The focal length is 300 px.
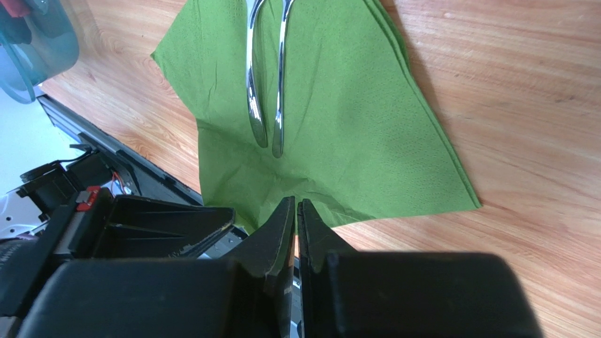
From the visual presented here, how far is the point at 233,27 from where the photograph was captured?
199 mm

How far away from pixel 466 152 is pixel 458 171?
0.011 metres

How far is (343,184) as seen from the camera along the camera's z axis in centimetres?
21.5

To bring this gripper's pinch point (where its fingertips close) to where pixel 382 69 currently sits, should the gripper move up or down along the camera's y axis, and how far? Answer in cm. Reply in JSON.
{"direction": "up", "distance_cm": 6.7}

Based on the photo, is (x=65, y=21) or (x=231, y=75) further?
(x=65, y=21)

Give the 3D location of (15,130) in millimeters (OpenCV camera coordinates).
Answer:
(-692, -92, 737)

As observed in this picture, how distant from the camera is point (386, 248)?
22.8cm

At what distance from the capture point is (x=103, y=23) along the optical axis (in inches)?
12.38

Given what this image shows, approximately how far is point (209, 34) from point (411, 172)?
6.66 inches

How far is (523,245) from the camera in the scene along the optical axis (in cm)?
15.8

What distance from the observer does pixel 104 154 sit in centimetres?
56.1

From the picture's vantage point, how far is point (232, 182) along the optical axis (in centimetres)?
26.1

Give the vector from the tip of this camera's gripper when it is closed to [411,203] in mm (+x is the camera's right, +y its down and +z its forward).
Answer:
(72, 5, 39)

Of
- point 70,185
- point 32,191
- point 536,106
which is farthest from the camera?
point 70,185

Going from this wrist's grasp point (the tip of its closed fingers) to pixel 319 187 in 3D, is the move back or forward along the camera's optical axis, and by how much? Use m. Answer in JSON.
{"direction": "forward", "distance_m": 0.082}

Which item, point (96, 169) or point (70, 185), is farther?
point (96, 169)

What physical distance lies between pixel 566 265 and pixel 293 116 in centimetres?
17.2

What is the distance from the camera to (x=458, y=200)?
16.5 cm

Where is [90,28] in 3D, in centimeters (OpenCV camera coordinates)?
(-23.5, -15.8, 34.1)

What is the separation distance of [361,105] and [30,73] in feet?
1.241

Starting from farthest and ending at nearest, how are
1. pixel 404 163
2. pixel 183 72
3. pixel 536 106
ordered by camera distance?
1. pixel 183 72
2. pixel 404 163
3. pixel 536 106

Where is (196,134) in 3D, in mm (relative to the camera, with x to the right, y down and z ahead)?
(-104, -36, 317)

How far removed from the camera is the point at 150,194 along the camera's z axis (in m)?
0.539

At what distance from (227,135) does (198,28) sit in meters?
0.090

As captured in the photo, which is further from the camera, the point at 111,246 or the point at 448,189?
the point at 111,246

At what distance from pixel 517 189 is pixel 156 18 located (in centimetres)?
28.2

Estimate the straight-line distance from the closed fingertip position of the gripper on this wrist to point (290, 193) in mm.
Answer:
102
